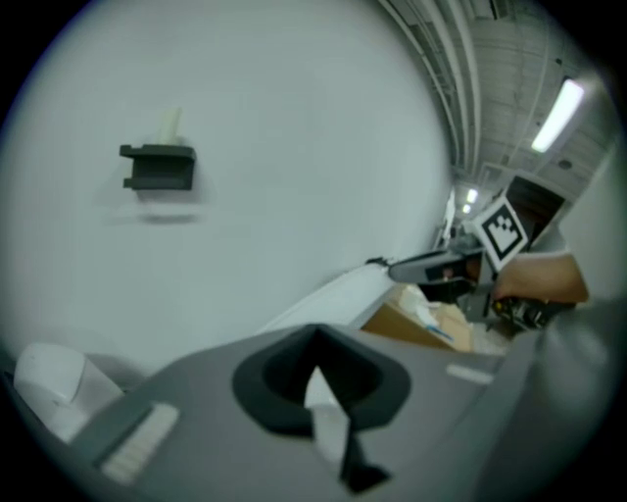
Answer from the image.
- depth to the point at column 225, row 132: 294 mm
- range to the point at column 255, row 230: 469 mm
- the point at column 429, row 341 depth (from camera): 484 mm
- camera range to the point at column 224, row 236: 412 mm
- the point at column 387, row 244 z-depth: 1186 mm
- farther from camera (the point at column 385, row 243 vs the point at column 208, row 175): the point at column 385, row 243
